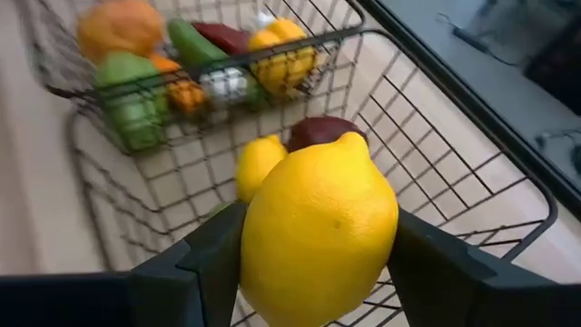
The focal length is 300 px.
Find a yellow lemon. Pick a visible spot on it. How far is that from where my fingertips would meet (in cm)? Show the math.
Where the fingertips would meet: pixel (321, 215), depth ~ 10.9 cm
Yellow lemon: pixel (317, 226), depth ~ 8.1 cm
Forward = object depth - fingertip depth = 8.1 - 10.9 = -2.8 cm
Right of the fingertips ~ -0.4 cm
Down from the fingertips ~ -0.2 cm
Total distance = sqrt(forward**2 + right**2 + down**2) = sqrt((-2.8)**2 + (-0.4)**2 + (-0.2)**2) = 2.8 cm
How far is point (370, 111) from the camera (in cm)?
40.9
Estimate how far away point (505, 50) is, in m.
2.213
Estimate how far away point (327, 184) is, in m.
0.084
